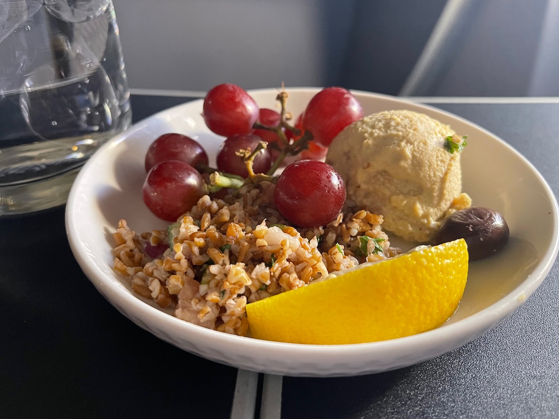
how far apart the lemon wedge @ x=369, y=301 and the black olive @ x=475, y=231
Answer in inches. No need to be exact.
Roughly 2 inches.
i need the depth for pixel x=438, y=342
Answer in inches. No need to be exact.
Depth: 6 inches.
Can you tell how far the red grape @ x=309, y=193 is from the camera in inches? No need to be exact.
8 inches, roughly.
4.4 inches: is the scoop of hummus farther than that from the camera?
yes
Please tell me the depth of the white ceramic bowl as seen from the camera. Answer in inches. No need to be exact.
It's 8 inches away.
